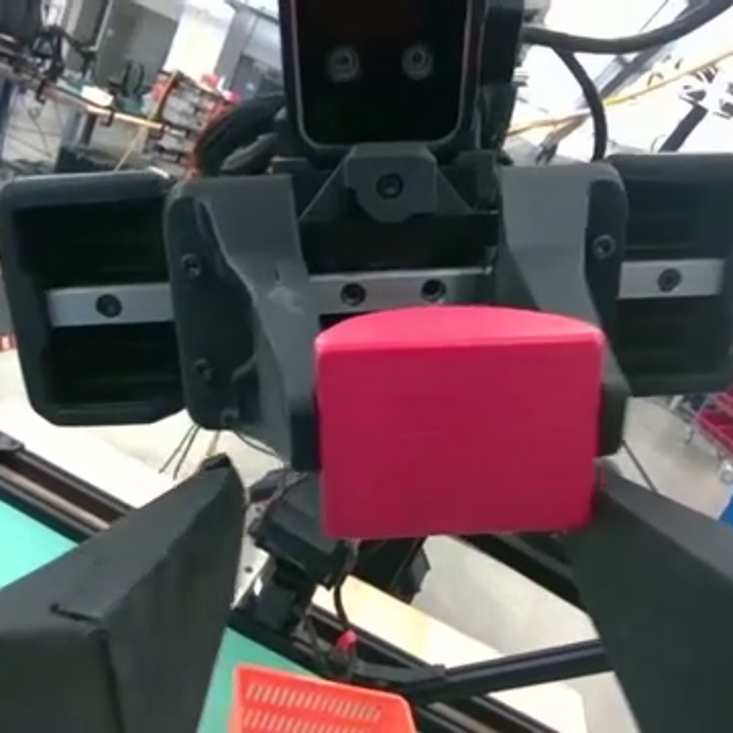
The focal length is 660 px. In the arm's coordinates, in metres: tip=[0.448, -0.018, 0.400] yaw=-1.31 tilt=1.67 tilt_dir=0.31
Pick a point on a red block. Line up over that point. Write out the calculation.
Red block: at (457, 418)
Going straight down, the gripper lands at: (406, 487)
Error right in the picture: about -0.004 m
Error up in the picture: about -0.020 m (as if seen from straight overhead; perspective puts the point's pixel above the landing spot)
Picture right, in the arm's axes = (cos(yaw), sin(yaw)) = (cos(-1.31), sin(-1.31)) = (0.258, -0.966)
Picture up, in the arm's axes = (-sin(yaw), cos(yaw)) = (0.966, 0.258)
Move = error right * picture right + error up * picture up = -0.004 * (0.258, -0.966) + (-0.020) * (0.966, 0.258) = (-0.020, -0.001) m
New position = tip + move = (0.448, -0.018) + (-0.020, -0.001) = (0.428, -0.019) m
Length of the move = sqrt((-0.020)^2 + (-0.001)^2) = 0.02002 m
Lined up before the move (within 0.02 m)? 0.02002 >= 0.02, so no
